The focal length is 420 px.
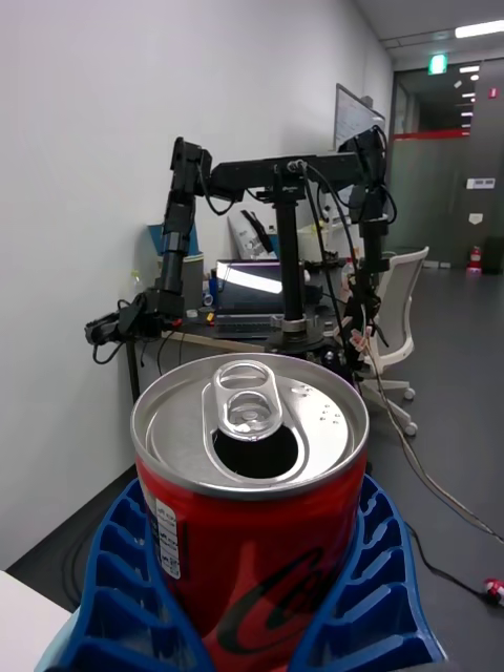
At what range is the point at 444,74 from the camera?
5.649 m

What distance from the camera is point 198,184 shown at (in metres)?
0.605

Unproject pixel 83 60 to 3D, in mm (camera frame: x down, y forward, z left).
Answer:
(-927, 1351, 546)

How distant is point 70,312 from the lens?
1446 mm

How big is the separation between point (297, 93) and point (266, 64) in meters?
0.518

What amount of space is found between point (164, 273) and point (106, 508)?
138.2 centimetres

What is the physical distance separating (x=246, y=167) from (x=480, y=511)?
1.720 m

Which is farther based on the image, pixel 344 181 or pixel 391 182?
pixel 391 182

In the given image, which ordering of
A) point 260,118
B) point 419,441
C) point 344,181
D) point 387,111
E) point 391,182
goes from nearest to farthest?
point 344,181 → point 419,441 → point 260,118 → point 387,111 → point 391,182

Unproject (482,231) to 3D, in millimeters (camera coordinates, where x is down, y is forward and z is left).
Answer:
(-1555, 5888, -3380)

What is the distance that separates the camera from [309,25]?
2.916m

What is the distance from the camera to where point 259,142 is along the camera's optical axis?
8.170ft

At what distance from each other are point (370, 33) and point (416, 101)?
6.722ft

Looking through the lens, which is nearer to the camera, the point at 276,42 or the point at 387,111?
the point at 276,42

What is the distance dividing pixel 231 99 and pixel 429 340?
2441mm

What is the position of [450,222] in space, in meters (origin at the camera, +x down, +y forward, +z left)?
(-1.754, 6.119, -3.035)

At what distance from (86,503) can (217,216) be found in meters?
1.520

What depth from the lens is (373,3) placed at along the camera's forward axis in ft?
12.728

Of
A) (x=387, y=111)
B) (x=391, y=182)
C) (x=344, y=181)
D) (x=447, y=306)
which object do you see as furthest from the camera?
(x=391, y=182)

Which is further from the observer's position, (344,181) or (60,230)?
(60,230)

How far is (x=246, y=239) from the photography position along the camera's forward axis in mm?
2354

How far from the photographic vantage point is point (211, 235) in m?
2.178

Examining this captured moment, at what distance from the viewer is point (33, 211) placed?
126.5 cm
